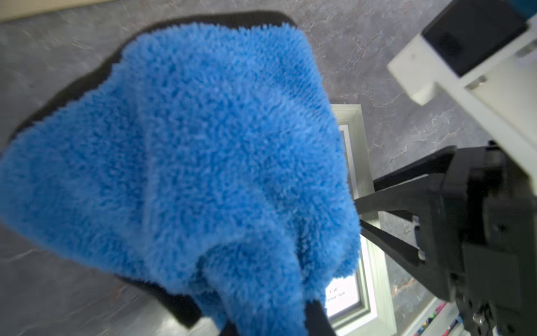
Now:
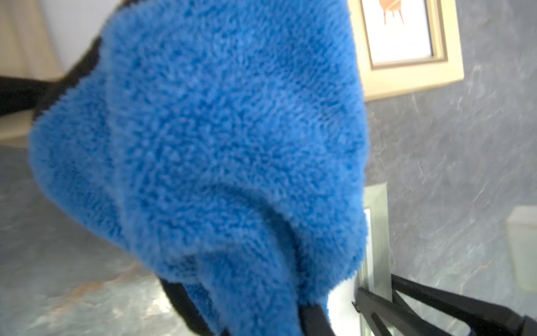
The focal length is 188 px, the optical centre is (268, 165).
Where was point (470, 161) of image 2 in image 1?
[409, 30]
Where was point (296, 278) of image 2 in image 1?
moved
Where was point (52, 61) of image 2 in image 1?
out of view
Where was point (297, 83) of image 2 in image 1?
moved
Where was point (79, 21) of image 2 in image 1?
out of view
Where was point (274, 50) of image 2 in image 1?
moved
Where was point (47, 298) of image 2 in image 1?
out of view
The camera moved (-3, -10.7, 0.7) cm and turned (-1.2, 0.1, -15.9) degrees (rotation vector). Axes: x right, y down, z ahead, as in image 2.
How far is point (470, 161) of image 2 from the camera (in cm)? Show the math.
In image 1: (409, 30)
Lens distortion: small, but non-square pixels can throw off triangulation
Estimated depth ≈ 23.1 cm
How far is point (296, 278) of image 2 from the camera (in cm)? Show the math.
In image 1: it moved, so can't triangulate
Estimated depth ≈ 5.4 cm
